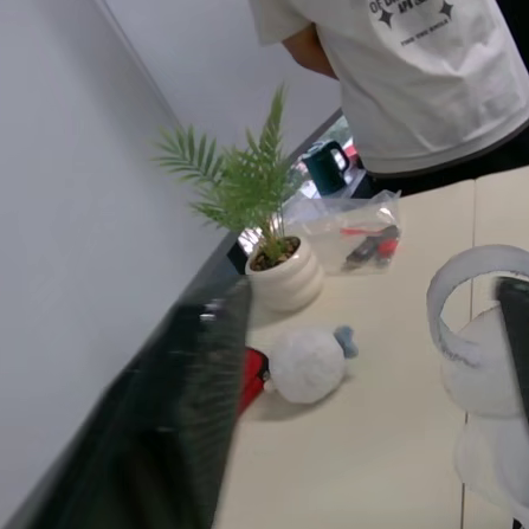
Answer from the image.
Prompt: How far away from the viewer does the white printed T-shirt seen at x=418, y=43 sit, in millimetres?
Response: The white printed T-shirt seen at x=418, y=43 sits about 825 mm away.

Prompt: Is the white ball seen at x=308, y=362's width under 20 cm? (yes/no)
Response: Yes

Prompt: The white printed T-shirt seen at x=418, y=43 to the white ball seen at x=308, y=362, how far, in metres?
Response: Somewhere around 0.632 m.

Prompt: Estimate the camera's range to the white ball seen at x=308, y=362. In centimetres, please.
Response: Around 46.3 cm.

